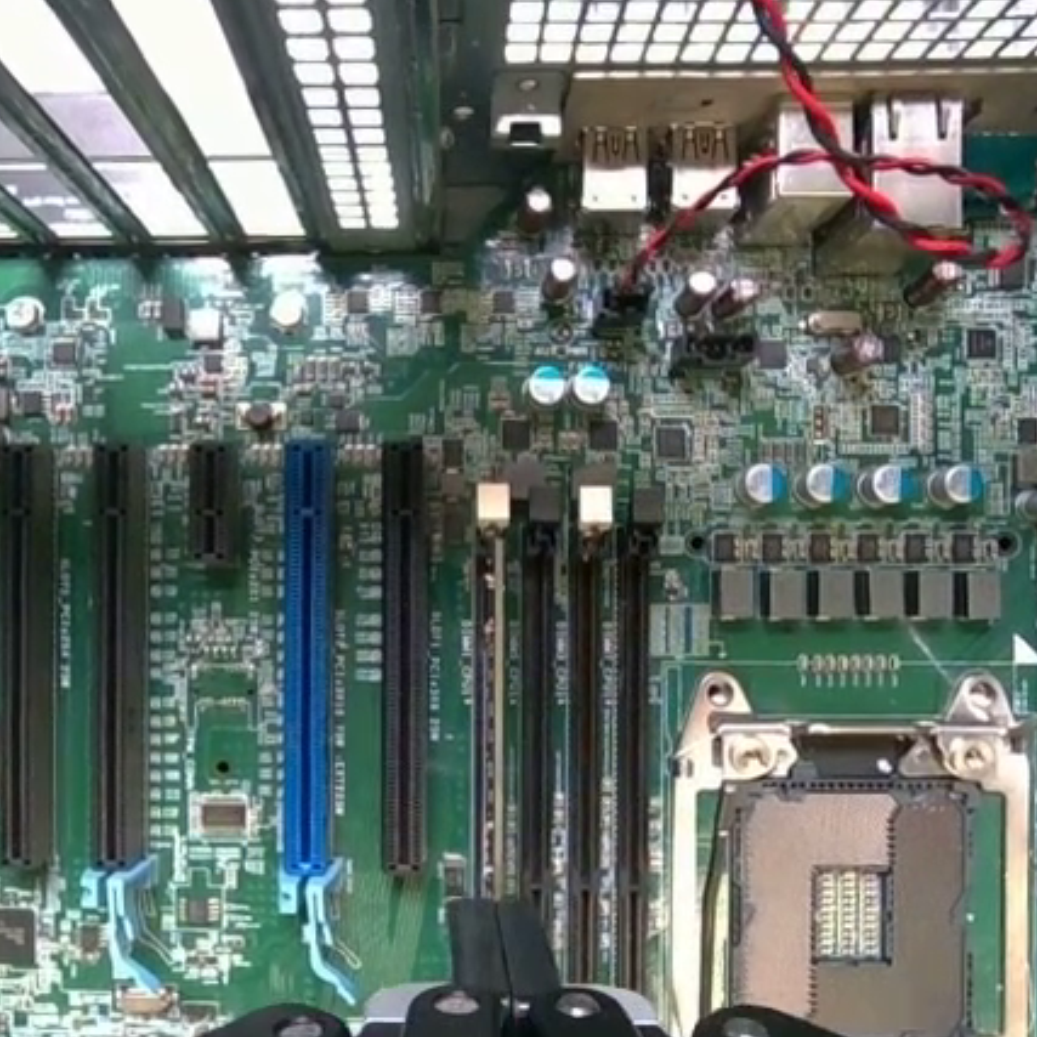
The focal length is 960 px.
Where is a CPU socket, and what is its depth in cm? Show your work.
Location: (851, 892)
Edges: (671, 887), (1028, 887)
Size in the image = 1028 - 671 = 357 px
Actual size: about 7.7 cm
Distance from the camera = focal length * actual size / size in the image = 960 * 7.7 / 357 = 20.7 cm
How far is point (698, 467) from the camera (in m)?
0.207
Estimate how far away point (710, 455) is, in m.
0.207
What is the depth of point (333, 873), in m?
0.201
